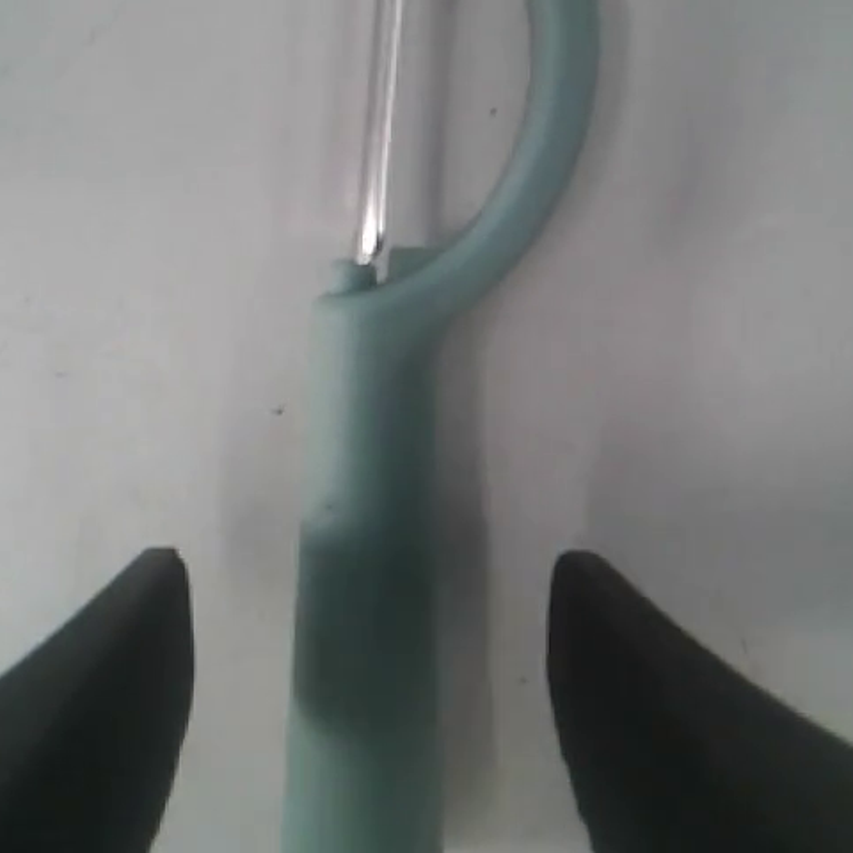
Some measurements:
Pointing the fingers straight at the peeler handle seen at [372, 587] calls for a shift of 0.1 cm to the right and 0.6 cm up.
